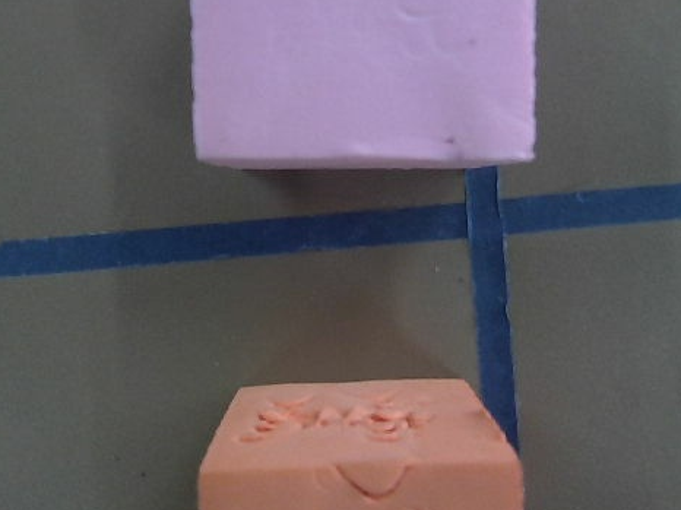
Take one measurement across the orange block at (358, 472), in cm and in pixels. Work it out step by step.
Physical size ≈ 5.7 cm
Opposite edges: (199, 472), (522, 472)
Size in pixels = 522 − 199 = 323 px
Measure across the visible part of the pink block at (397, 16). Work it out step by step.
Physical size ≈ 6.1 cm
Opposite edges: (193, 16), (534, 16)
Size in pixels = 534 − 193 = 341 px
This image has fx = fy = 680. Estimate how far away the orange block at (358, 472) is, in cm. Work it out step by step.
Distance = focal length × physical size ÷ size in pixels = 680 × 5.7 ÷ 323 = 12.0 cm
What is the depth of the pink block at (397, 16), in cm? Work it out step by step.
Distance = focal length × physical size ÷ size in pixels = 680 × 6.1 ÷ 341 = 12.2 cm
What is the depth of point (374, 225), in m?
0.183
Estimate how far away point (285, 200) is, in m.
0.182
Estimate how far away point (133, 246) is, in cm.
18.2
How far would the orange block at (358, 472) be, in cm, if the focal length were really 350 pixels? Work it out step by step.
Distance = focal length × physical size ÷ size in pixels = 350 × 5.7 ÷ 323 = 6.2 cm
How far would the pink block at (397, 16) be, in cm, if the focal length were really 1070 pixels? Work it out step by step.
Distance = focal length × physical size ÷ size in pixels = 1070 × 6.1 ÷ 341 = 19.1 cm
